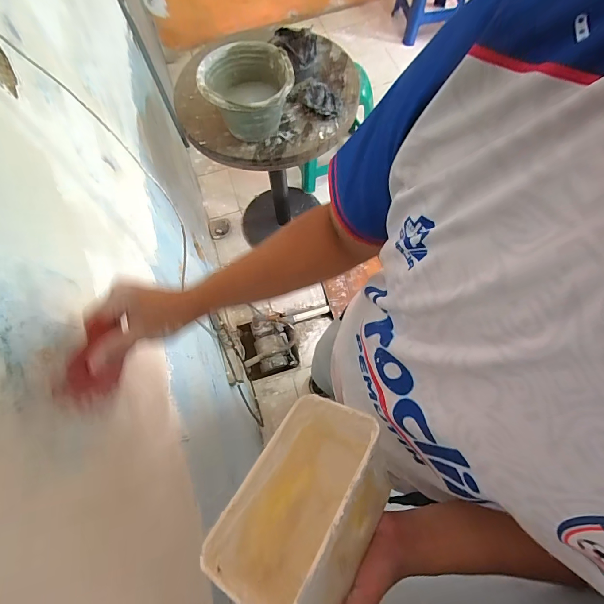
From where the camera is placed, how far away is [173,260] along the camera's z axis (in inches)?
40.68

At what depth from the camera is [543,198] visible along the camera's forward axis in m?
0.180

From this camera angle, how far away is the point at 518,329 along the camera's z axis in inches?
7.83

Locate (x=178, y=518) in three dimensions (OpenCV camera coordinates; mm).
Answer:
(-185, 325, 522)

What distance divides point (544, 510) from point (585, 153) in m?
0.214

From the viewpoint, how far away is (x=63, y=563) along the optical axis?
0.984 ft

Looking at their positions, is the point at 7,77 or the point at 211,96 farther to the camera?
the point at 211,96

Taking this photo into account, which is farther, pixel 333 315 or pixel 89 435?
pixel 333 315

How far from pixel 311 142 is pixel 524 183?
0.950 meters

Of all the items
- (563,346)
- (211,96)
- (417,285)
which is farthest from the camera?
(211,96)

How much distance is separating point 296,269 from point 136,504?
361mm

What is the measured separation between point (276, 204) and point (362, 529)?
5.296ft

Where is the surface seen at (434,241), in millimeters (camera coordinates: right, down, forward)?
(88, -40, 232)

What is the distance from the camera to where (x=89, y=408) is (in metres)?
0.391

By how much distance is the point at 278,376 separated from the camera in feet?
4.901

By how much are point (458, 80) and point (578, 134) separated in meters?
0.071

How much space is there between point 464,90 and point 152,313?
0.368 m

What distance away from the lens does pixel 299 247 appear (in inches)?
17.90

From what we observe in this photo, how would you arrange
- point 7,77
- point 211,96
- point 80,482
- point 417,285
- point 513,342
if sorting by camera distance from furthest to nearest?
point 211,96
point 7,77
point 80,482
point 417,285
point 513,342

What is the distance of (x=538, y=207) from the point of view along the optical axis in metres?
0.182

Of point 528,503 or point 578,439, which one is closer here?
point 578,439

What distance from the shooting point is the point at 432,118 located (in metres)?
0.217

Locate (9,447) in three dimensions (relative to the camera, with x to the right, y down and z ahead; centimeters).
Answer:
(-23.8, 11.8, 28.3)
